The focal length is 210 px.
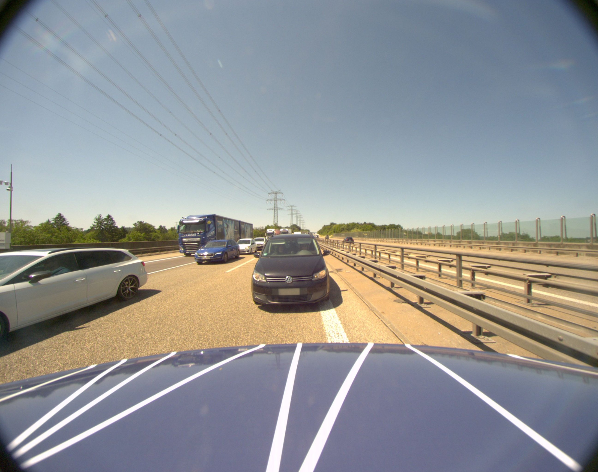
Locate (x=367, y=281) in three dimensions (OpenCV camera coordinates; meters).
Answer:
(2.29, 1.45, 7.16)

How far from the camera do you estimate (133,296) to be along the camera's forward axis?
18.4 ft

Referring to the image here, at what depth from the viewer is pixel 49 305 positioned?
12.2 ft

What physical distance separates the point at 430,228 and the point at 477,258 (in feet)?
82.1

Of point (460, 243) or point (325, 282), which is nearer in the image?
point (325, 282)

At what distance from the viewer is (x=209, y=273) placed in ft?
32.6

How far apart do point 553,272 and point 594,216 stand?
46.8ft

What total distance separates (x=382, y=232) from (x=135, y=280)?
64.6m

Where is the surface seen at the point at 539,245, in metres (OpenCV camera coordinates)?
(23.86, 0.70, 20.95)

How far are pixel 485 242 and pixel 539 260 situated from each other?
1190 cm

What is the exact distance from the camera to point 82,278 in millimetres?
4399

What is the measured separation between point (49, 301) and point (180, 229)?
16.2m

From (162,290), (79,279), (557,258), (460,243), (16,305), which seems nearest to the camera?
(16,305)

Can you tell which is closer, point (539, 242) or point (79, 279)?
point (79, 279)

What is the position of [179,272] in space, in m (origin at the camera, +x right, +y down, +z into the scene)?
(-6.11, 1.72, 10.62)

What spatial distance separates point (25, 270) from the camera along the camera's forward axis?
4326mm

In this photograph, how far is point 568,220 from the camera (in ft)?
62.3

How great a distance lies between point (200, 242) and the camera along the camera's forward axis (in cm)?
1840

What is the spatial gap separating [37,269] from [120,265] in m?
1.68

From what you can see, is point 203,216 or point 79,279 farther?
point 203,216

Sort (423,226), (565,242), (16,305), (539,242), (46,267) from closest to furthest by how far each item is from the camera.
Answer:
(16,305), (46,267), (565,242), (539,242), (423,226)

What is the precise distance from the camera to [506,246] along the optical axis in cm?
2315

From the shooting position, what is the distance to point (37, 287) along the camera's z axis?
11.8 ft
